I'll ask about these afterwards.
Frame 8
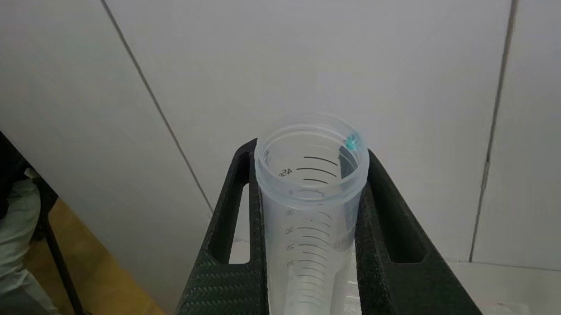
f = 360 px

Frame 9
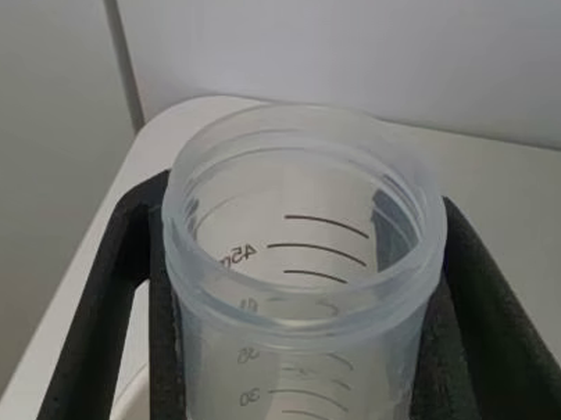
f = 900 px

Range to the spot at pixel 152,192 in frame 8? 67.6 centimeters
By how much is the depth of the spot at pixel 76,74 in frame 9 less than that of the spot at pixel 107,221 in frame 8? 48.4 centimeters
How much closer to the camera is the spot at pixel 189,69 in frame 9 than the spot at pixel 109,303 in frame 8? 127.8 centimeters
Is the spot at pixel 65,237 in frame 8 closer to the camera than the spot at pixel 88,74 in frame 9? nope
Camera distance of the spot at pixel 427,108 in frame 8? 38.2 centimeters
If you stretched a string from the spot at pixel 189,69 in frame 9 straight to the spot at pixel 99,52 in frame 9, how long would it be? 3.7 centimeters
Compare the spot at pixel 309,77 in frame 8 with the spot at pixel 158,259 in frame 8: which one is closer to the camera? the spot at pixel 309,77 in frame 8
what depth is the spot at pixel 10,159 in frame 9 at 44.0 centimeters
